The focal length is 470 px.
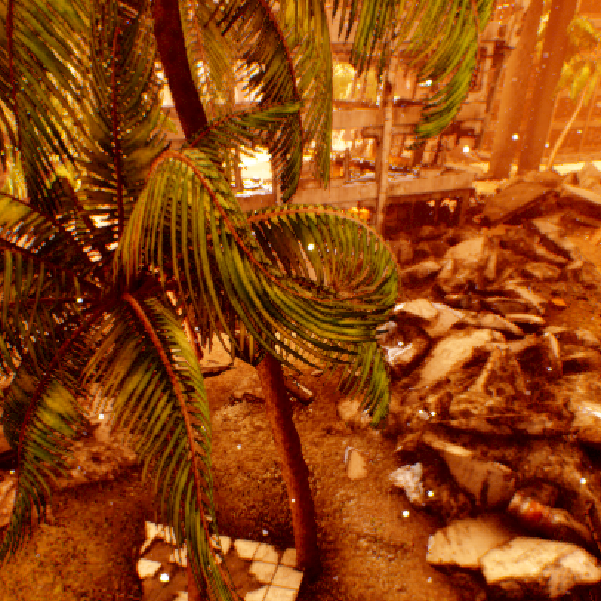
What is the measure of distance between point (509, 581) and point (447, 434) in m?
3.89

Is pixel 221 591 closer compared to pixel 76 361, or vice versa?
pixel 221 591

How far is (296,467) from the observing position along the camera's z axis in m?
7.45

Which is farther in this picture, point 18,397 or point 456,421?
point 456,421

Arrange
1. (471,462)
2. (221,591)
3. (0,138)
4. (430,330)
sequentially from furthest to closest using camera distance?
(430,330) → (471,462) → (0,138) → (221,591)

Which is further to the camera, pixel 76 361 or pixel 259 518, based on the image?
pixel 259 518

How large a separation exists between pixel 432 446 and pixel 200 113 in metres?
8.69

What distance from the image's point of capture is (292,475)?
7.58 m

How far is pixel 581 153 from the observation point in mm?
58327

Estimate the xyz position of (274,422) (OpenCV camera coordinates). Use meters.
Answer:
(-0.40, 1.87, 6.93)

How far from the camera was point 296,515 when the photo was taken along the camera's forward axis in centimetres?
811

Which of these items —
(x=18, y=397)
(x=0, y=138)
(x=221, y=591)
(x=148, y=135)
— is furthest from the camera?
(x=0, y=138)

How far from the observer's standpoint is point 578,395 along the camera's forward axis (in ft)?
40.1

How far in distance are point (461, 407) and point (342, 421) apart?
3.37 m

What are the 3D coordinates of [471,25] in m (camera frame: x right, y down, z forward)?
(1.63, -2.58, 5.09)

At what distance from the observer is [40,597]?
7937 millimetres

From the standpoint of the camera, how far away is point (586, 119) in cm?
5678

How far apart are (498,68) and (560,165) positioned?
32.4 meters

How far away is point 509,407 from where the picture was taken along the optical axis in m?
11.5

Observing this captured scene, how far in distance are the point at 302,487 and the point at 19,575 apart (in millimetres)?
5974

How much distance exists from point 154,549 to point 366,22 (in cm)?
999

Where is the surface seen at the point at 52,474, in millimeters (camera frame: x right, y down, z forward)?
(-1853, 1304, 3299)

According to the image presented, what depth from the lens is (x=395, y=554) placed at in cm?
926
